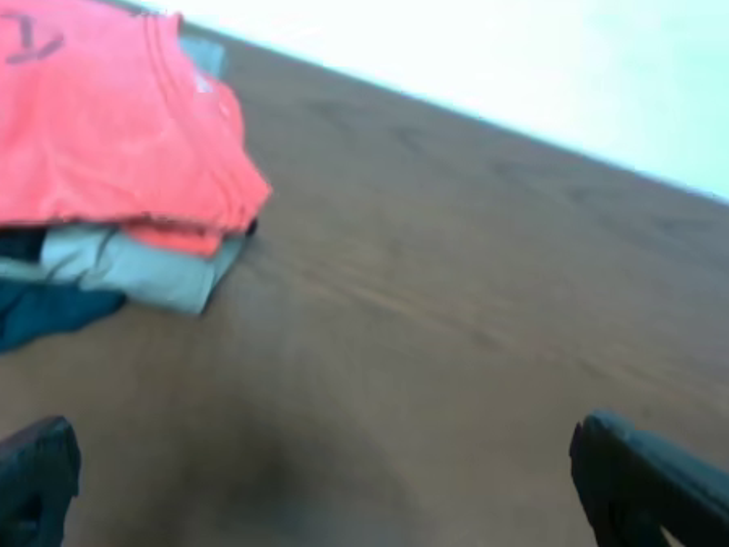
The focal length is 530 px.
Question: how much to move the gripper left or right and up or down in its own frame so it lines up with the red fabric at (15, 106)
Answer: left by 15.1 cm; up by 2.5 cm

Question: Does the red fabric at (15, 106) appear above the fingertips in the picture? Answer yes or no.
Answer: yes

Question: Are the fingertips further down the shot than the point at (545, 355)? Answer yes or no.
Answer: yes

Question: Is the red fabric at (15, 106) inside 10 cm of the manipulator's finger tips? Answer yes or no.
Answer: no

